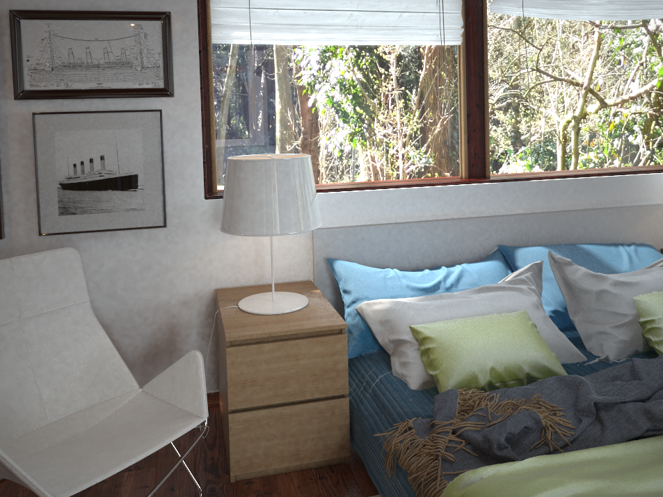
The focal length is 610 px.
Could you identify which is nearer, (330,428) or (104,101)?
(330,428)

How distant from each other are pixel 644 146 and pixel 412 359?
6.55ft

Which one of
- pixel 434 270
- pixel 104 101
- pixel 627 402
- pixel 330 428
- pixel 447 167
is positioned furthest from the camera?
pixel 447 167

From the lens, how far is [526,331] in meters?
2.25

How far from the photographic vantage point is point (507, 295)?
248cm

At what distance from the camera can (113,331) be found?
267 centimetres

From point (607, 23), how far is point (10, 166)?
2.99 m

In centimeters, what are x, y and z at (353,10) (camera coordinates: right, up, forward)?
(11, 112, 273)

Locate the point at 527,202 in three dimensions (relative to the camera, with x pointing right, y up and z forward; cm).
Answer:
(98, 23, 303)

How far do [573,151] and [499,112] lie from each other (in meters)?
0.48

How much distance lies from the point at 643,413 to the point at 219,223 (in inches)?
67.5

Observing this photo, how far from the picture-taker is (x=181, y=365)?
7.01 feet

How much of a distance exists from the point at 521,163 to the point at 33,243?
2335 millimetres

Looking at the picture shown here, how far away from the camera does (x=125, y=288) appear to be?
8.68 ft

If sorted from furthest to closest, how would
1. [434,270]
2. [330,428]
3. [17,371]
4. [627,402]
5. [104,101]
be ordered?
[434,270], [104,101], [330,428], [17,371], [627,402]

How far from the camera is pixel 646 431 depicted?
1776mm

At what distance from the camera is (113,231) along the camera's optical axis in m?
2.58

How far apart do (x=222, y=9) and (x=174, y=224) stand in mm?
984

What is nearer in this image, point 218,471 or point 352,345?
point 218,471

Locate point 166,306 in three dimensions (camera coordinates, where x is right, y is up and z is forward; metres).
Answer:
(-0.71, -0.24, 2.70)

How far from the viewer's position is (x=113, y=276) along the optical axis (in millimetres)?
2622

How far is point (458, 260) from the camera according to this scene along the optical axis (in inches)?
116
